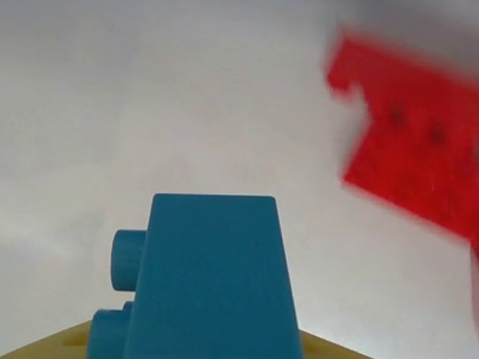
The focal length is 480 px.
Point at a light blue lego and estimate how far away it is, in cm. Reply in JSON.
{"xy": [205, 352], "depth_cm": 5.2}
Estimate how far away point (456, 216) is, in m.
0.181
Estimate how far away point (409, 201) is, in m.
0.187
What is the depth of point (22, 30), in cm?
27.6
